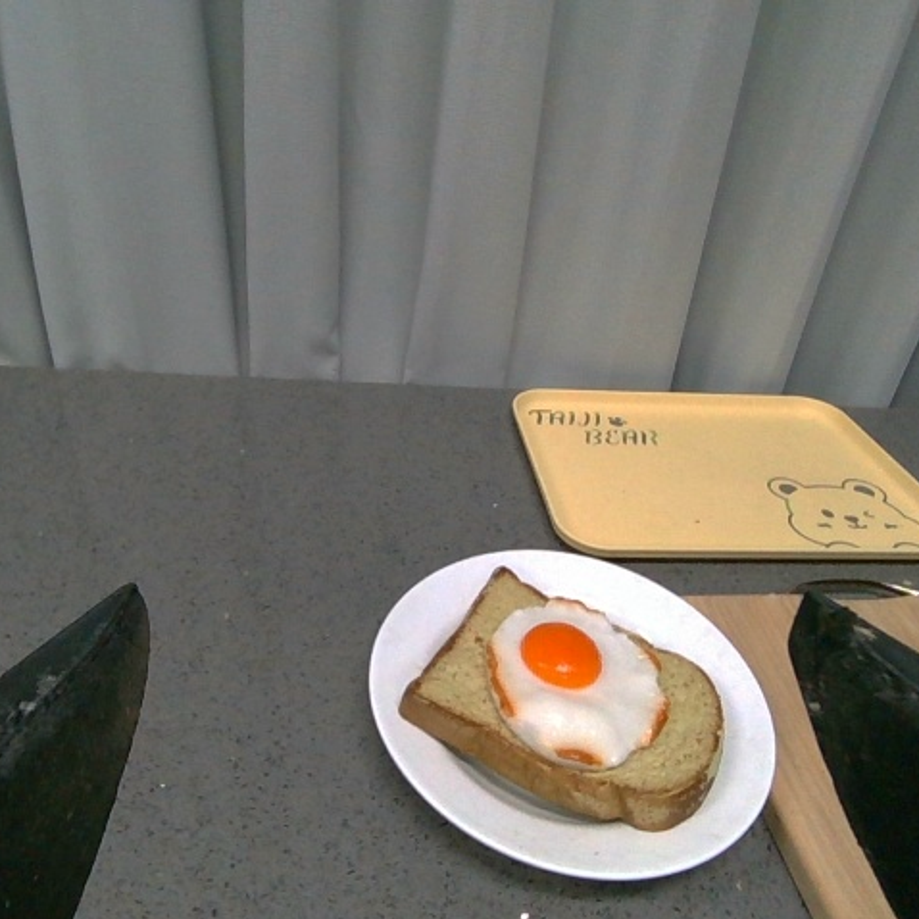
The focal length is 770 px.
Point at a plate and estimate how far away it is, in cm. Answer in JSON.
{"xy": [495, 812], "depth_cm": 34.1}
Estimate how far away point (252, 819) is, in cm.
34.9
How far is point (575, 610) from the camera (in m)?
0.40
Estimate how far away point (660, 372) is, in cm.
71.7
